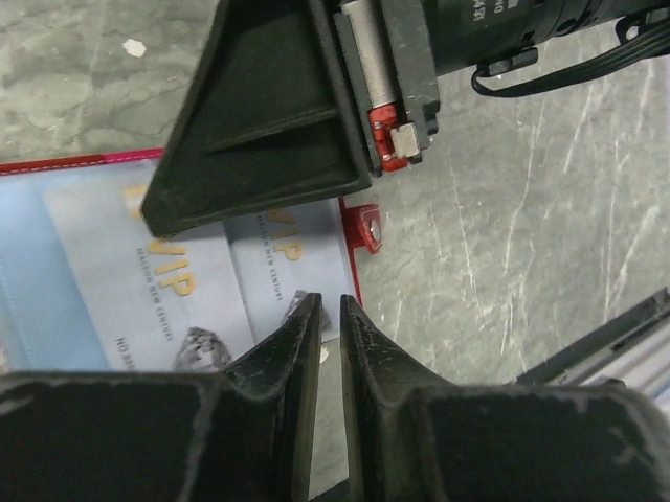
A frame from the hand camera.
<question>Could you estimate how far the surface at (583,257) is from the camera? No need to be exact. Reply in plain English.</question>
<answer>That's 335 mm.</answer>
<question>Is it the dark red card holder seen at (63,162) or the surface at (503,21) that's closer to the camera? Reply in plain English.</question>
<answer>The surface at (503,21).</answer>
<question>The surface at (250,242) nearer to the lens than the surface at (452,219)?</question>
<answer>Yes</answer>
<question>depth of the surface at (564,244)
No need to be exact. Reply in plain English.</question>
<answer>320 mm.</answer>
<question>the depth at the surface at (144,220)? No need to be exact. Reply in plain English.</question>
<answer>I'd say 144 mm.</answer>
